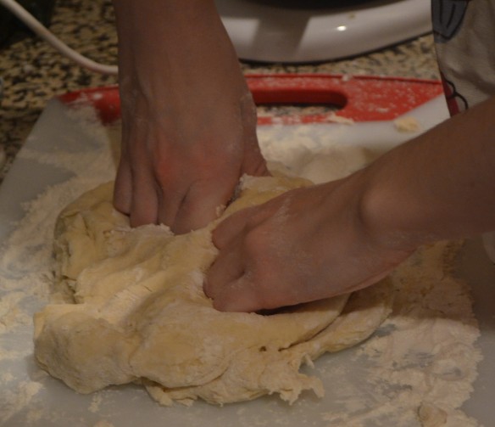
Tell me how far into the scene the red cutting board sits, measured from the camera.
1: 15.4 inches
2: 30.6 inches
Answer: 2: 30.6 inches
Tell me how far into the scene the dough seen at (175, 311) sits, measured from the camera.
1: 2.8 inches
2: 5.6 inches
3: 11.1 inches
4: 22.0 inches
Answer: 4: 22.0 inches
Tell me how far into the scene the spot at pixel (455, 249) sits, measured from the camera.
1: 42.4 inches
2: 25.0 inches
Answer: 2: 25.0 inches
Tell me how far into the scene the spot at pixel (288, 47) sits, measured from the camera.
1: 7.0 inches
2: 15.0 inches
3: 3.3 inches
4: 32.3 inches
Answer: 4: 32.3 inches
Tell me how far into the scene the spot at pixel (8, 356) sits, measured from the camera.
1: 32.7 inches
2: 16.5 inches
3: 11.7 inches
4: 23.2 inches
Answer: 4: 23.2 inches
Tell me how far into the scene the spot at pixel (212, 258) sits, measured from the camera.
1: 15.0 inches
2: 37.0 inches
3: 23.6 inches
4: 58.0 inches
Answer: 3: 23.6 inches
